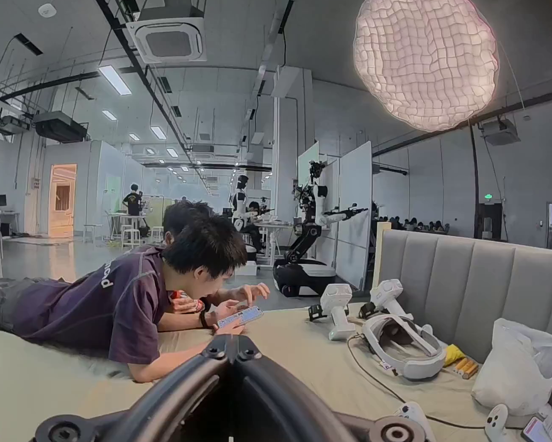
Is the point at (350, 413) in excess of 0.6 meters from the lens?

No.

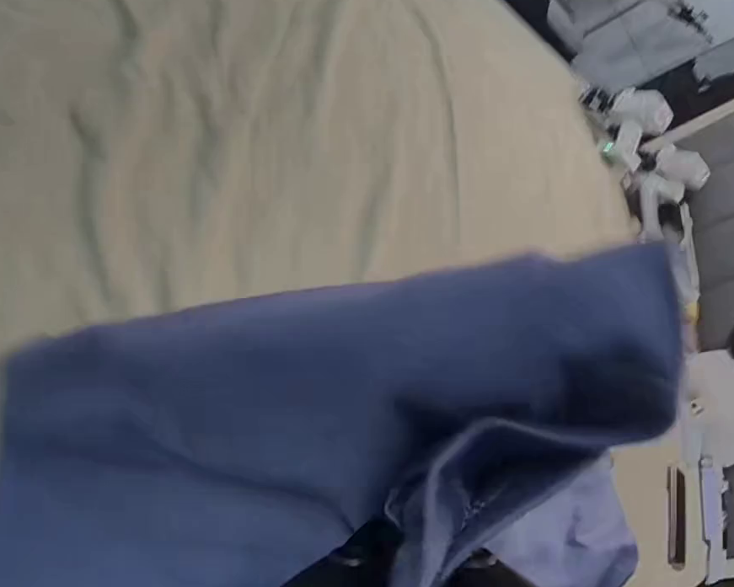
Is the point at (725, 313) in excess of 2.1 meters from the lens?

No.

